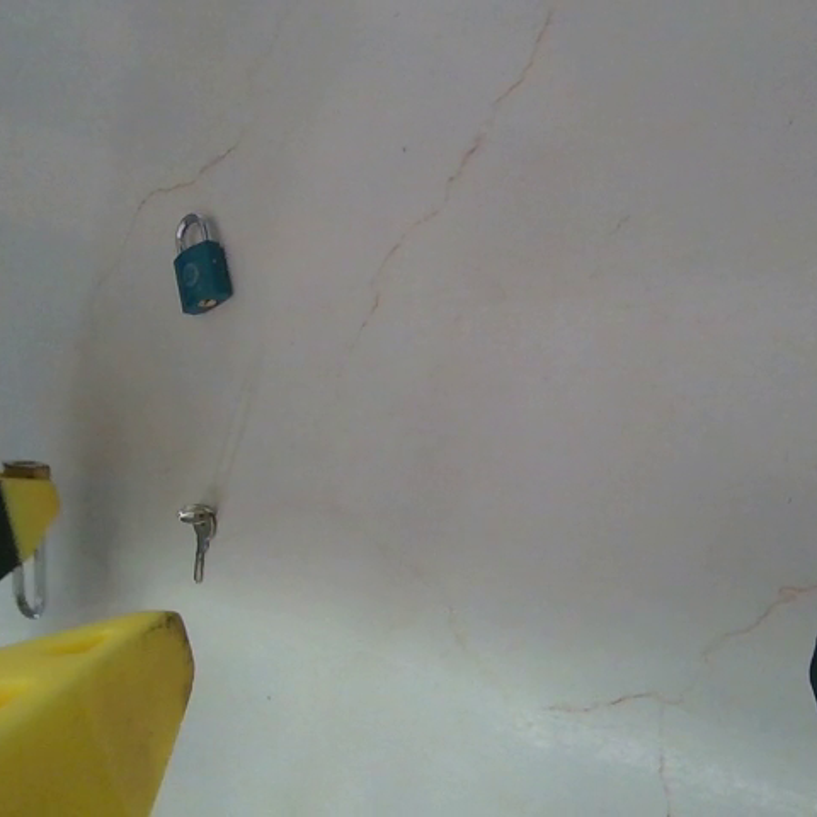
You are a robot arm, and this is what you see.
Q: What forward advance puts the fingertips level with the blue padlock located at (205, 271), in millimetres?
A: 207 mm.
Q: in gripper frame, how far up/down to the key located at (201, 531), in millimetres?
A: Down by 108 mm.
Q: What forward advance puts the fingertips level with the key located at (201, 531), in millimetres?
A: 168 mm.
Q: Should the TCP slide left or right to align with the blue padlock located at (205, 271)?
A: Left.
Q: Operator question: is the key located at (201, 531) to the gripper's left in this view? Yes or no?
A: Yes.
